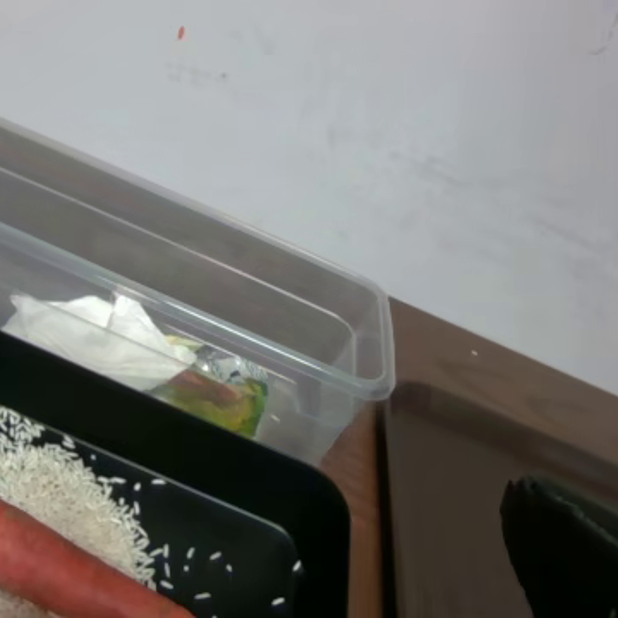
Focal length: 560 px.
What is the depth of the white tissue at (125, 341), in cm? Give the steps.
Real span ≈ 9.6 cm
Opposite edges: (24, 295), (185, 368)
Apparent span = √((185 − 24)² + (368 − 295)²) = 177 px
Depth = focal length × real span ÷ apparent span = 560 × 9.6 ÷ 177 = 30.4 cm
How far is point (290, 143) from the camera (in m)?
0.568
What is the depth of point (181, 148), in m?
0.592
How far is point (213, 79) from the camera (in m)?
0.556
